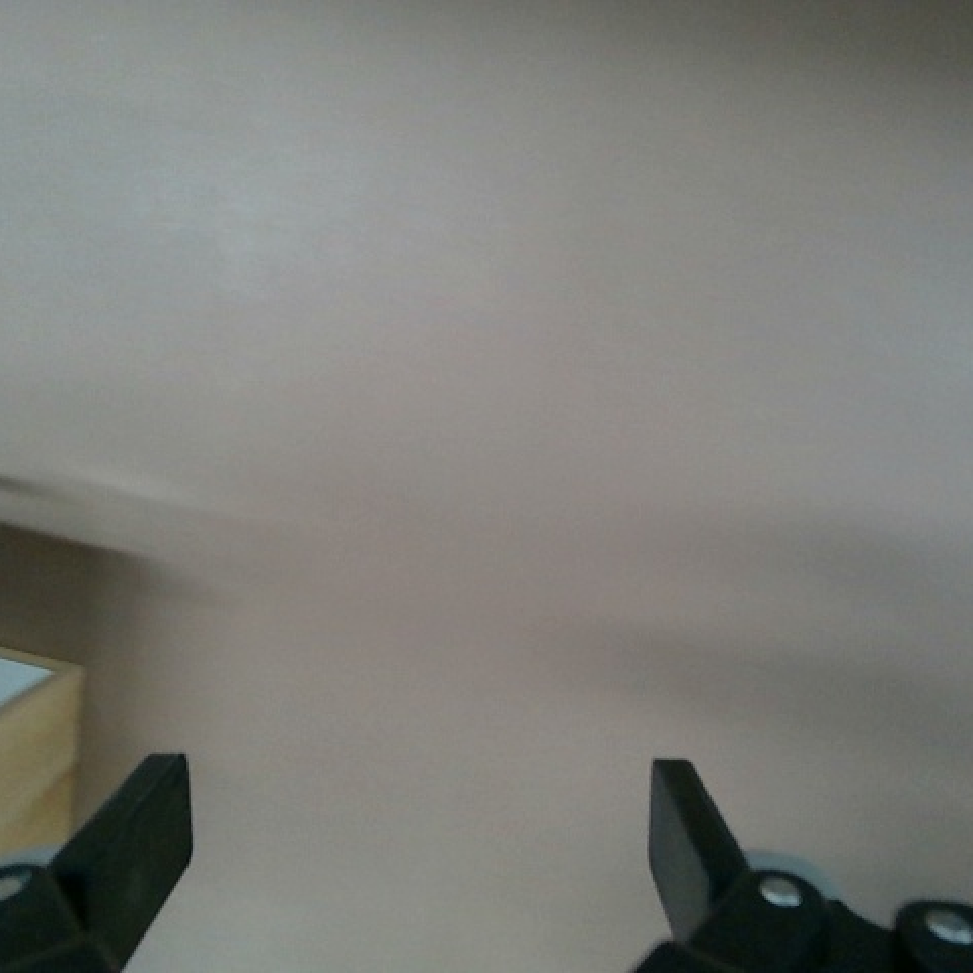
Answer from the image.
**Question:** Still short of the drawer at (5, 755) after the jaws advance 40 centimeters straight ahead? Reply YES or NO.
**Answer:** NO

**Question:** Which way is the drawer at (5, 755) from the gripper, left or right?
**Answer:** Left

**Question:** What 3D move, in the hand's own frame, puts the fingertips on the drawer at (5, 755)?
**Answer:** 27.5 centimeters to the left, 13.7 centimeters down, 29.7 centimeters forward

